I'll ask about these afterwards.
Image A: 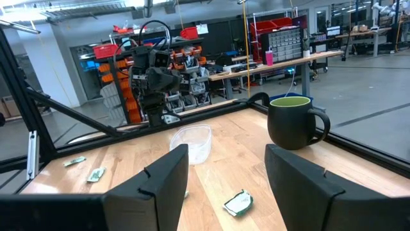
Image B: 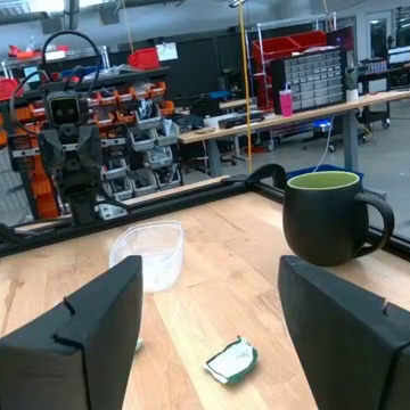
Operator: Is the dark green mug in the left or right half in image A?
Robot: right
